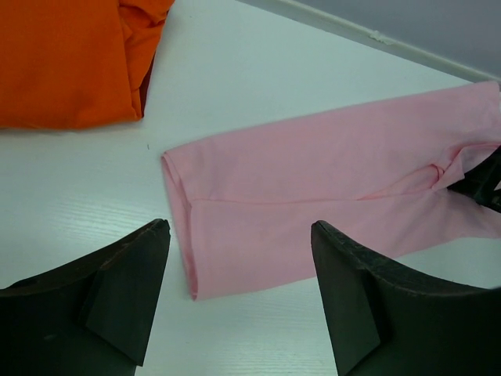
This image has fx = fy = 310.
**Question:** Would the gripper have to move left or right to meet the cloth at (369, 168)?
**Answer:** Right.

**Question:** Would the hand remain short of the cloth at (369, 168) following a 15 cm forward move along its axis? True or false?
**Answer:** True.

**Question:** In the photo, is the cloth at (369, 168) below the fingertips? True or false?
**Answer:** False.

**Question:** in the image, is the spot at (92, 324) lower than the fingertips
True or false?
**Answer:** True.

